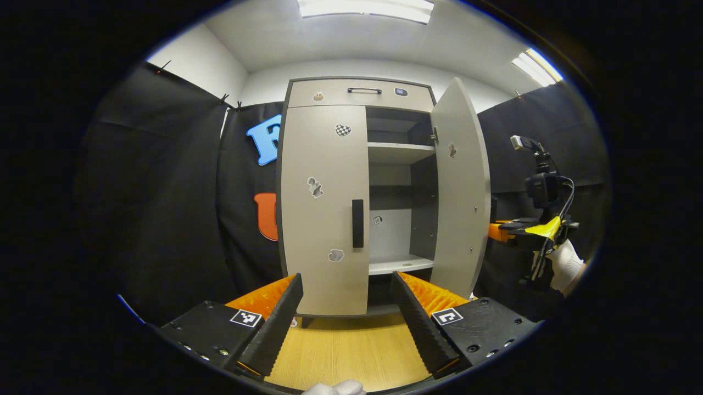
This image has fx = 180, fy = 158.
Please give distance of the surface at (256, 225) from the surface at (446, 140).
971 mm.

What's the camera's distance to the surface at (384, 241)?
782 mm.

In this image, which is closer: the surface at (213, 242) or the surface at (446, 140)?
The surface at (446, 140).

